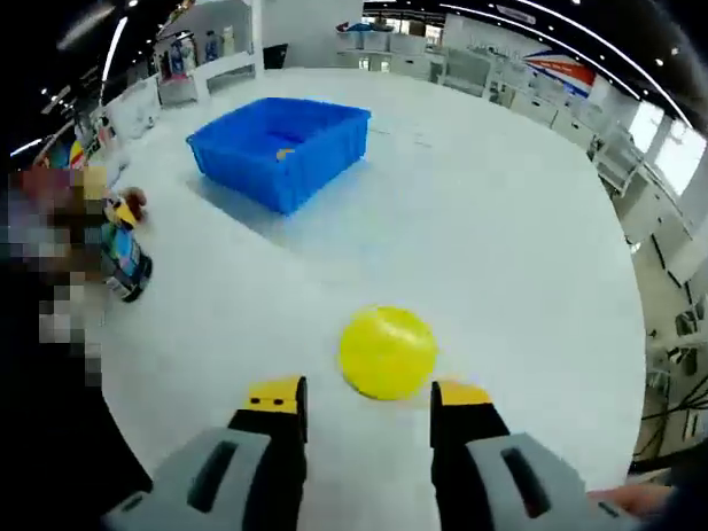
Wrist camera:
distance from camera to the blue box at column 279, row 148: 13.7 inches.
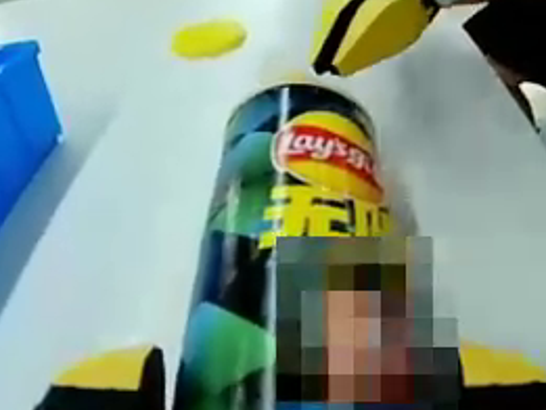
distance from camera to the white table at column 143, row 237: 8.4 inches.
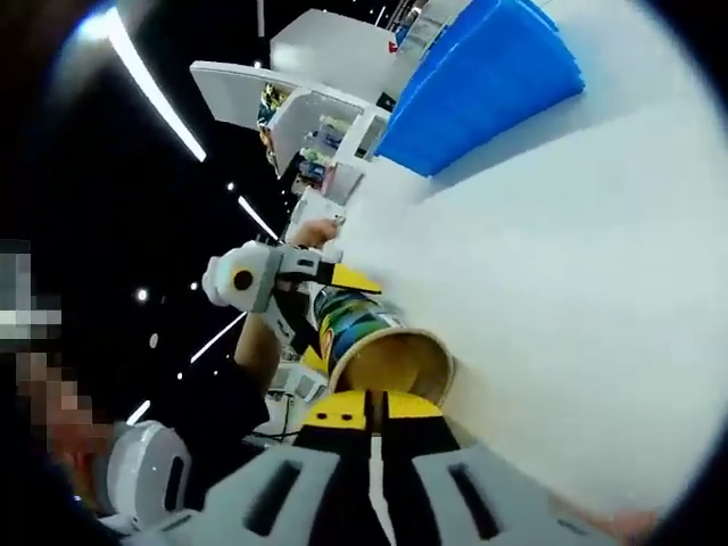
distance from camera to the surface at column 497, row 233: 5.2 inches.
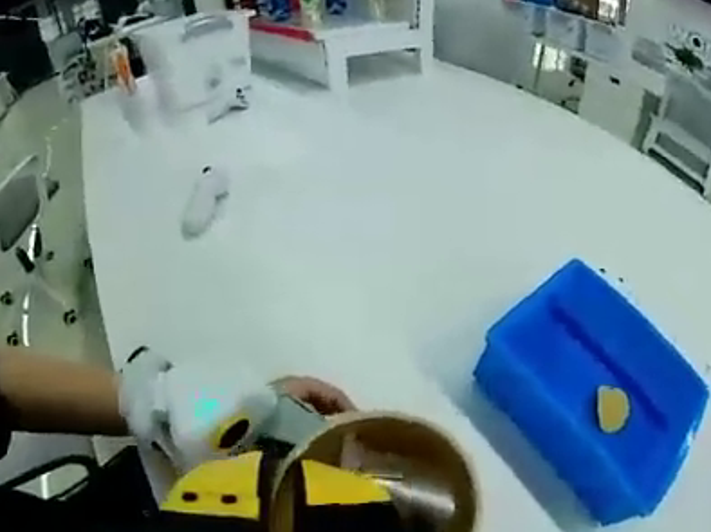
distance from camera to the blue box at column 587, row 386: 13.5 inches.
